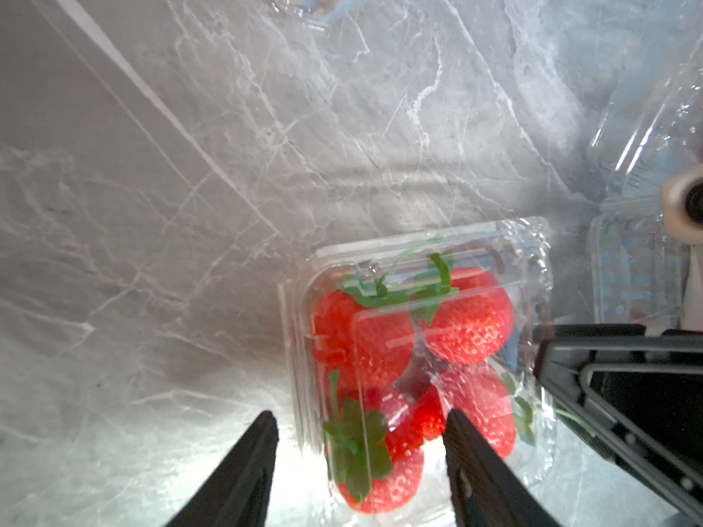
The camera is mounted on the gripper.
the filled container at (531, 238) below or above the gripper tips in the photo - above
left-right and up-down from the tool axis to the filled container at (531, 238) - right: 9.7 centimetres and up: 2.1 centimetres
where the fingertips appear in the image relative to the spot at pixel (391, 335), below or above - below
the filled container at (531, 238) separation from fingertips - 13.8 centimetres
